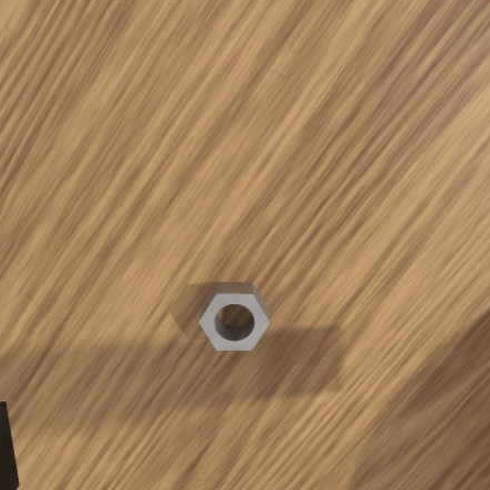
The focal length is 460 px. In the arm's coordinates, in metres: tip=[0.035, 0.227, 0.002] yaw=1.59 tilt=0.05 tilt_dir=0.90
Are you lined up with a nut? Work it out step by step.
Nut: at (230, 333)
Spot straight below the gripper: (269, 349)
Offset right in the picture ≈ -0.011 m
Offset up in the picture ≈ 0.008 m
Picture right, in the arm's axes = (cos(yaw), sin(yaw)) = (cos(1.59), sin(1.59)) = (-0.019, 1.000)
Picture up, in the arm's axes = (-sin(yaw), cos(yaw)) = (-1.000, -0.019)
Move = offset right × picture right + offset up × picture up = -0.011 × (-0.019, 1.000) + 0.008 × (-1.000, -0.019) = (-0.008, -0.011) m
Goal = tip + move = (0.035, 0.227) + (-0.008, -0.011) = (0.027, 0.216) m
Length of the move = √((-0.008)² + (-0.011)²) = 0.014 m
Lined up (within 0.02 m)? 0.014 < 0.02, so yes
